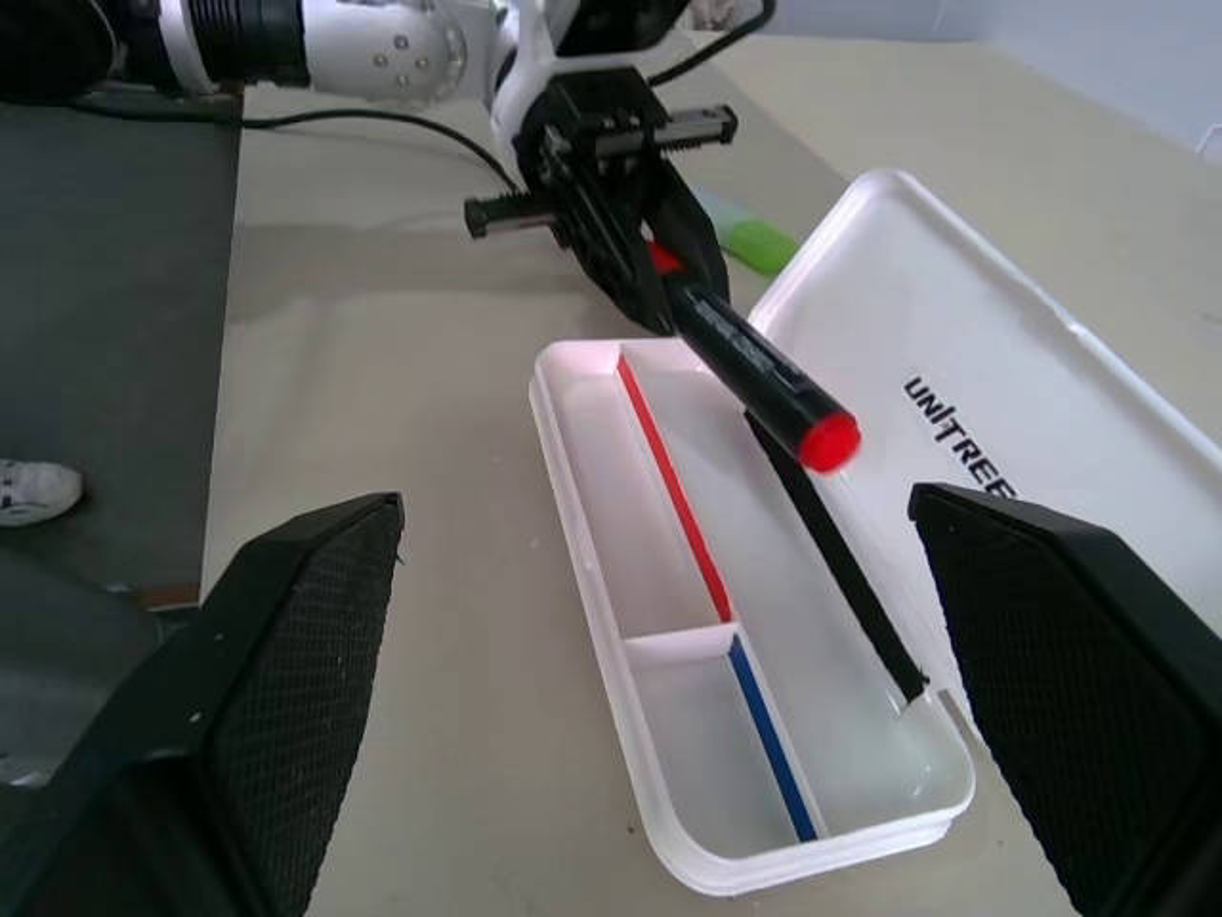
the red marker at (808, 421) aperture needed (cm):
1.8
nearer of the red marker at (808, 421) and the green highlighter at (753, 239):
red marker
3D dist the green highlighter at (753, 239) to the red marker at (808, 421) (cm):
23.7
